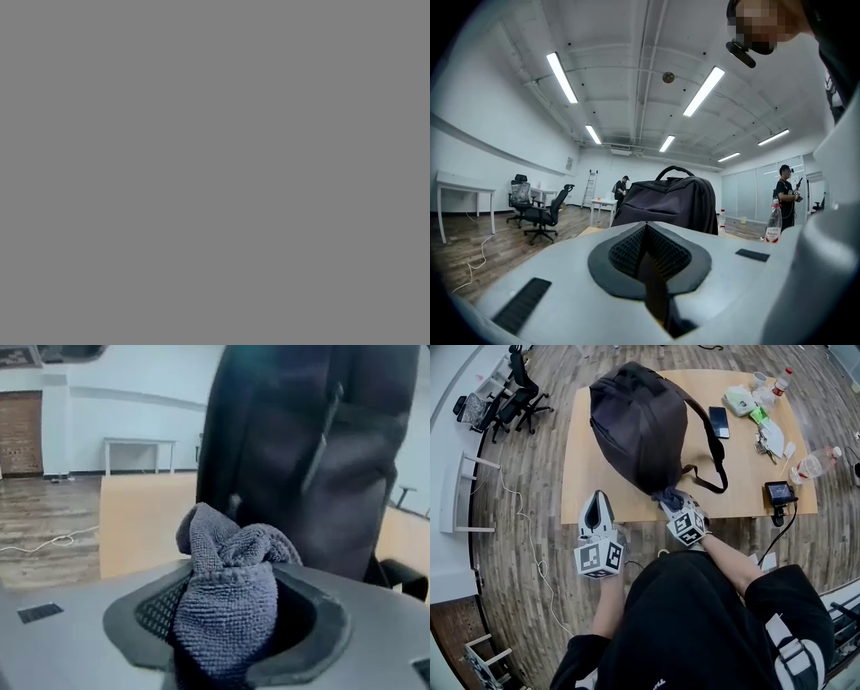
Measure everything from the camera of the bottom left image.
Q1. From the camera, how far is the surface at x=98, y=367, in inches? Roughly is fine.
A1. Around 70 in.

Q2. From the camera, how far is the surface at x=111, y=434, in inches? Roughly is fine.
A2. Around 99 in.

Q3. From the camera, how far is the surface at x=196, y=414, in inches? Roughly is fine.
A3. Around 122 in.

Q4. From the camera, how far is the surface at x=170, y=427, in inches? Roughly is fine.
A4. Around 118 in.

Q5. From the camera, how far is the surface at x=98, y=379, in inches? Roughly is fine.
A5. Around 74 in.

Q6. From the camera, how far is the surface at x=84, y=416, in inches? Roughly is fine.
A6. Around 83 in.

